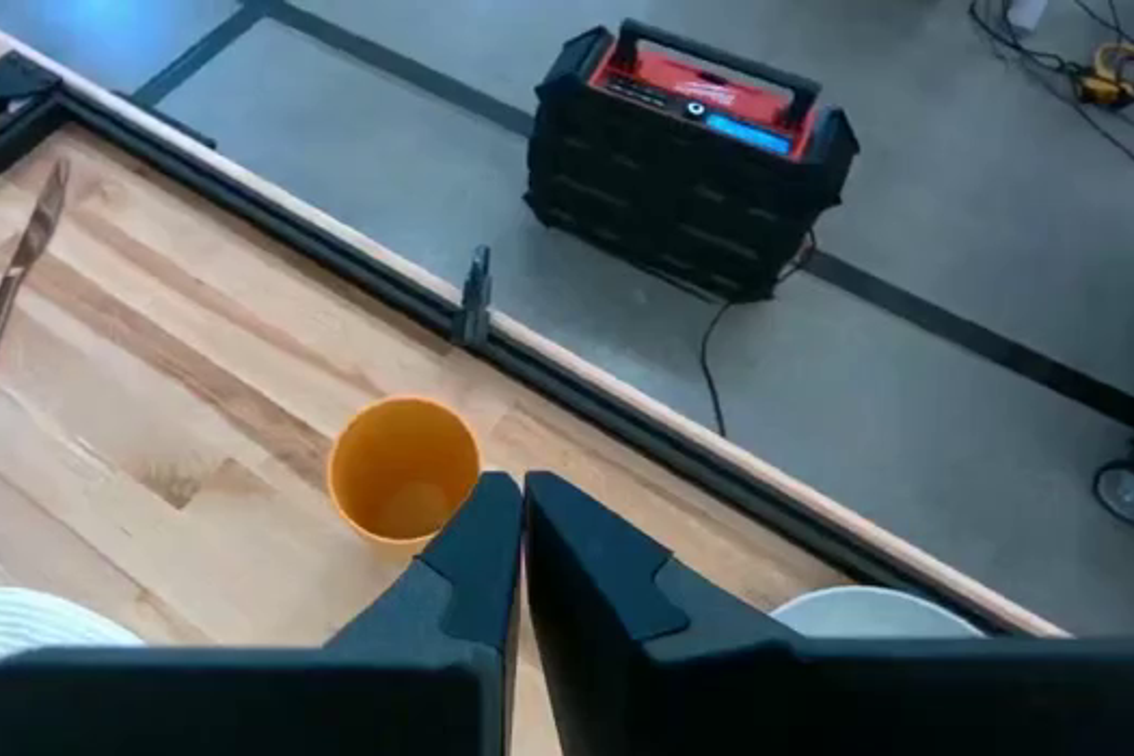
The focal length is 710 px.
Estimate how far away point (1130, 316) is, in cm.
144.5
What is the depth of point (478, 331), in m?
0.476
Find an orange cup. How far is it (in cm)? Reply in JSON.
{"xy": [402, 456], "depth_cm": 40.2}
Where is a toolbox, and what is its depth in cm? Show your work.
Location: (690, 154)
Edge pixels: (538, 110), (824, 209)
Apparent size = √((824 - 538)² + (209 - 110)²) = 303 px
Actual size ≈ 51.6 cm
Depth = focal length · actual size / apparent size = 710 · 51.6 / 303 = 120.9 cm
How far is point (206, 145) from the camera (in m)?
0.607
